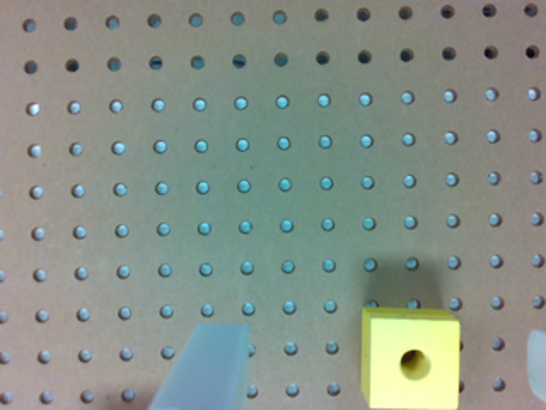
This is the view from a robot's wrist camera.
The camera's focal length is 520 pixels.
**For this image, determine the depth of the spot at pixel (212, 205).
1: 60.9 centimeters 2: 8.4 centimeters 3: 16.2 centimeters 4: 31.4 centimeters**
4

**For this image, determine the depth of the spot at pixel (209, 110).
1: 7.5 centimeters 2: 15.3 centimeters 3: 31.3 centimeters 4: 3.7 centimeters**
3

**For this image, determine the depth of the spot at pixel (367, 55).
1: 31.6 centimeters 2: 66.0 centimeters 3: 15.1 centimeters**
1

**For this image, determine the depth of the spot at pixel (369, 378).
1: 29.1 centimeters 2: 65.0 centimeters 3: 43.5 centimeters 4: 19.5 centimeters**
1

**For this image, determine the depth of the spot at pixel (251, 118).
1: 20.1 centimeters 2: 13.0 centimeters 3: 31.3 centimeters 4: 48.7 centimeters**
3

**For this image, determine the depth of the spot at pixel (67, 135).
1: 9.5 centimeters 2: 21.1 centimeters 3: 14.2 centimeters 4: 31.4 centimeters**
4

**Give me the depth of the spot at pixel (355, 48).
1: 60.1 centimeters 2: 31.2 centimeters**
2

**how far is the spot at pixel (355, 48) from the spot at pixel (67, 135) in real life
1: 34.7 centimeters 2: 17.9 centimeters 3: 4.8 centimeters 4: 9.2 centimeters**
2

